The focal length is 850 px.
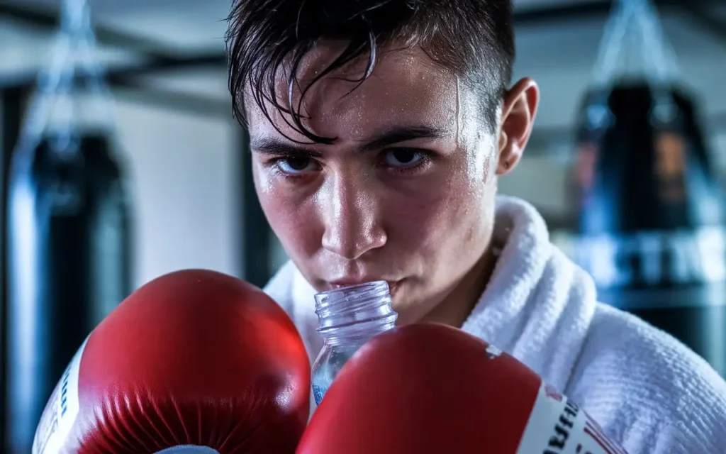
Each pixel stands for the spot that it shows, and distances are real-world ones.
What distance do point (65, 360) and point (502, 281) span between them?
2595 mm

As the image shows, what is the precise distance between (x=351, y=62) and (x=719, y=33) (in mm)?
4383

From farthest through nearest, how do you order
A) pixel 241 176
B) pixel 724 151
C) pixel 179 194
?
pixel 724 151, pixel 179 194, pixel 241 176

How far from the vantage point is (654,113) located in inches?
114

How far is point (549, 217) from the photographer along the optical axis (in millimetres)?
9367

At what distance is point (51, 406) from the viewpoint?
29.7 inches

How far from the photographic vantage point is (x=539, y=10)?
120 inches

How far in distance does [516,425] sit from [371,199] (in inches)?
11.0

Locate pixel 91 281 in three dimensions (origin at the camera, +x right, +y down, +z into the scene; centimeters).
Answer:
(-106, 21, 330)

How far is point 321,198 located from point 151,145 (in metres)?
5.79

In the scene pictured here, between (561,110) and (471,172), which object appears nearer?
(471,172)

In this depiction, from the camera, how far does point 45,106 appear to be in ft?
11.9

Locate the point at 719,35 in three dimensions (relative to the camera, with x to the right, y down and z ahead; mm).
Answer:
(1947, -1048, 4652)

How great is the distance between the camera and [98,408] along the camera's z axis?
68 centimetres

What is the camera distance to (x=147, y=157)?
6352mm

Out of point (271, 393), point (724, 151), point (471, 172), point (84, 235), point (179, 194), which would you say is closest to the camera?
point (271, 393)

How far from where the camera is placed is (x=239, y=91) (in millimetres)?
849

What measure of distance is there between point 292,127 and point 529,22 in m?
2.49

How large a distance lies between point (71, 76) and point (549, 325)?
3445mm

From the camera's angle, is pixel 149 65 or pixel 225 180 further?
pixel 225 180

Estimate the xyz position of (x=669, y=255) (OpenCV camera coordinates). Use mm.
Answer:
(977, 91, 2713)

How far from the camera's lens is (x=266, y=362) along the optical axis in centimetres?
69

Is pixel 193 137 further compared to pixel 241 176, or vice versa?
pixel 193 137
